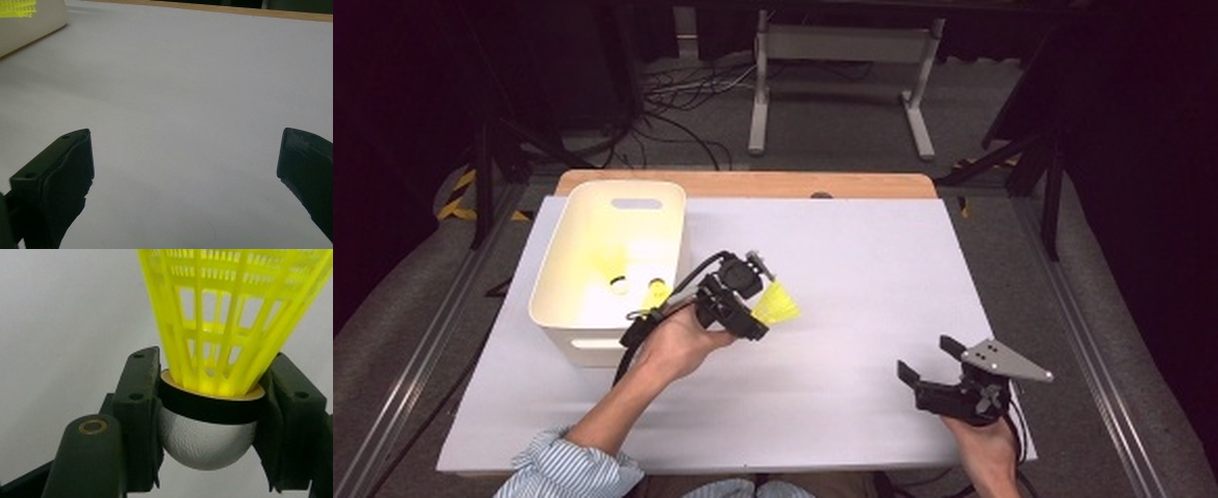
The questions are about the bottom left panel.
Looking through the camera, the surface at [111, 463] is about 6.5 cm away.
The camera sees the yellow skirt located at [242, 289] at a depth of 7.3 cm.
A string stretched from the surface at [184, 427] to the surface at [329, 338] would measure 14.8 cm.
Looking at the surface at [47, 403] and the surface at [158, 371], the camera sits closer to the surface at [158, 371].
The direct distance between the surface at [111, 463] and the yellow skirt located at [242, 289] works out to 4.6 cm.
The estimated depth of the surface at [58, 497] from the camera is 5.7 cm.
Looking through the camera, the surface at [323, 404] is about 7.9 cm away.
